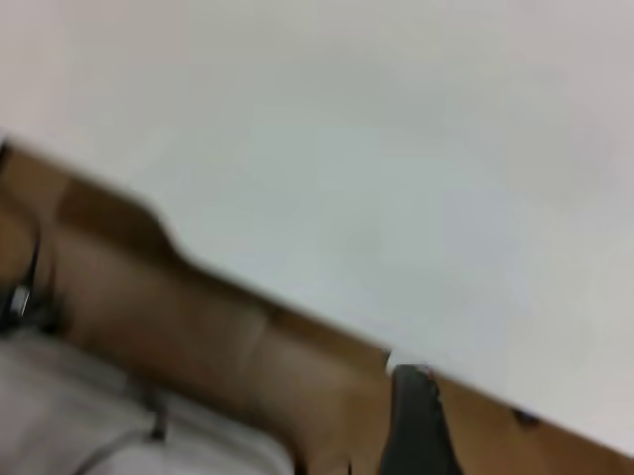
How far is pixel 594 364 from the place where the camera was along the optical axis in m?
0.432

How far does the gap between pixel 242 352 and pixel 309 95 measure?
0.365 m

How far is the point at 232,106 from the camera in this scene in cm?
46.3

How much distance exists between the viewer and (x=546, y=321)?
43.8cm

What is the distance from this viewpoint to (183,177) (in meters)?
0.458

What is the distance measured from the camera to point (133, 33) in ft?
1.546

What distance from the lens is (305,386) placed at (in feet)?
2.341

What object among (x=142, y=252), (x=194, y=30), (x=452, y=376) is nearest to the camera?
(x=452, y=376)

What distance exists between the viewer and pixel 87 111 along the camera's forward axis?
0.466m

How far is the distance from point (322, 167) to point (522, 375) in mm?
209

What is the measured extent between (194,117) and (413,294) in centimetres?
21.3

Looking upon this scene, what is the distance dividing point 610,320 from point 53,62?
18.06 inches

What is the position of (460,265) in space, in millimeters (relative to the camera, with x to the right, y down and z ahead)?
(109, 17, 444)

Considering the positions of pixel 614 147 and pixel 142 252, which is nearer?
pixel 614 147

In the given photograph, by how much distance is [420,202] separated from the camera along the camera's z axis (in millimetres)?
451

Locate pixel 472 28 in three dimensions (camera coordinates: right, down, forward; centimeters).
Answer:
(12.2, -16.4, 46.3)

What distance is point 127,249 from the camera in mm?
737

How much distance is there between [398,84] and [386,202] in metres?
0.091

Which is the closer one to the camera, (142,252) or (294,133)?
(294,133)

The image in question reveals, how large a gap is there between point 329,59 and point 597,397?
1.033 feet

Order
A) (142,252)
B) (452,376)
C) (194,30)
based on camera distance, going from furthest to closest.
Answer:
1. (142,252)
2. (194,30)
3. (452,376)

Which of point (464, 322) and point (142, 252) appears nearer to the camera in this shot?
point (464, 322)

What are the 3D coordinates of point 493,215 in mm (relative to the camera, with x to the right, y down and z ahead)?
(135, -20, 448)
